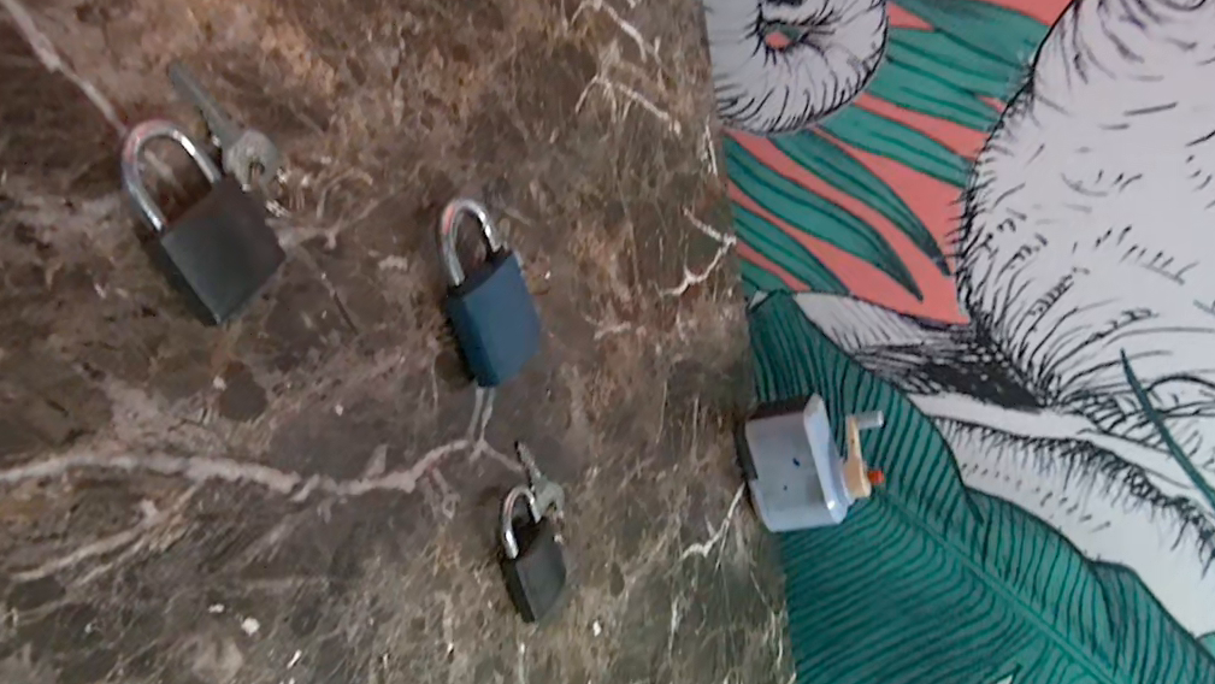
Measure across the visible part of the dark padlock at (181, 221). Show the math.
Physical size: about 3.0 cm
Edge pixels: (149, 249), (233, 178)
Apparent size = sqrt((233 - 149)^2 + (249 - 178)^2) = 110 px
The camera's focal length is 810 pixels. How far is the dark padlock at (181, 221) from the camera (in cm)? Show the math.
Depth = focal length * physical size / apparent size = 810 * 3.0 / 110 = 22.1 cm
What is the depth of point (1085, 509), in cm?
64.3
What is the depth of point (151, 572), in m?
0.21
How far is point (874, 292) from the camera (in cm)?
70.9
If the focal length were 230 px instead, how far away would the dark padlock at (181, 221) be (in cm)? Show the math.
Depth = focal length * physical size / apparent size = 230 * 3.0 / 110 = 6.3 cm
